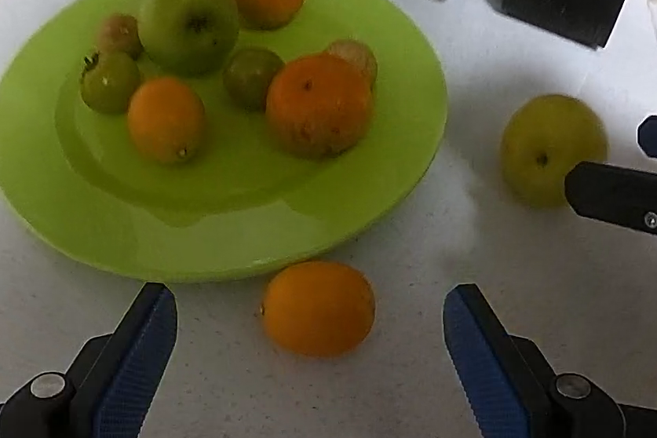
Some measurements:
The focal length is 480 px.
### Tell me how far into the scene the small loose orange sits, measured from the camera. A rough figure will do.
14 cm

